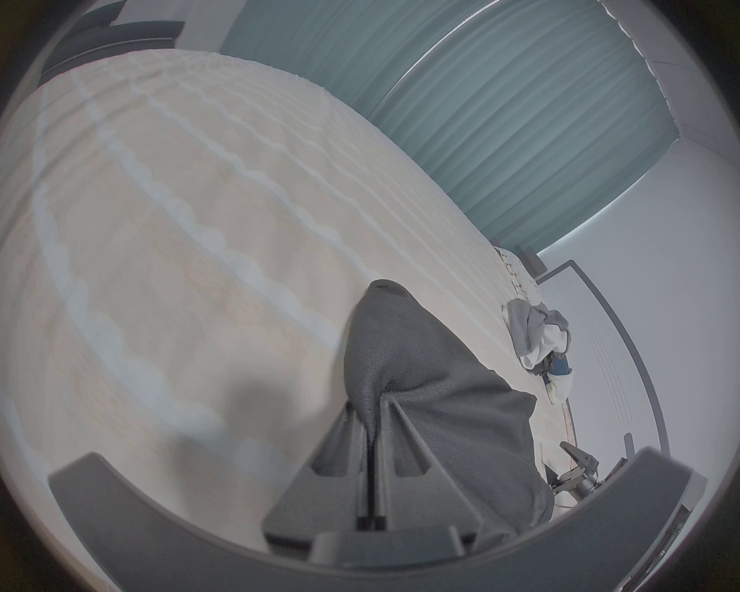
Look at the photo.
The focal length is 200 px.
### What distance is the spot at pixel [398, 276] from the camera at?
20.2cm

### The spot at pixel [399, 151]: more than 40cm from the lens or not? Return a boolean.
true

### The spot at pixel [399, 151] and the spot at pixel [398, 276]: distance?
94.0cm

### Distance from the spot at pixel [312, 118] to the spot at pixel [234, 285]?
42.0cm

